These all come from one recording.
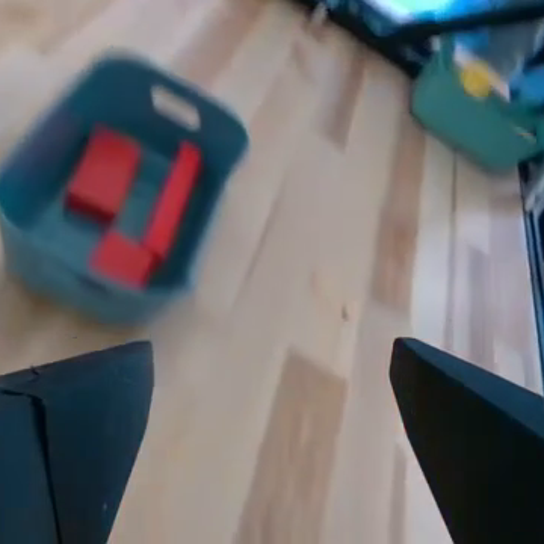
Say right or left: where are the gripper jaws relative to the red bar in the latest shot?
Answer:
right
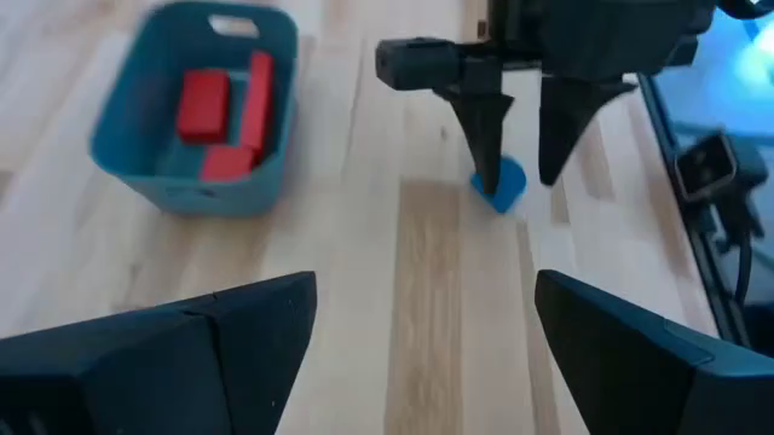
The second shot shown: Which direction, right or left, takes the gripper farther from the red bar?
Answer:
right
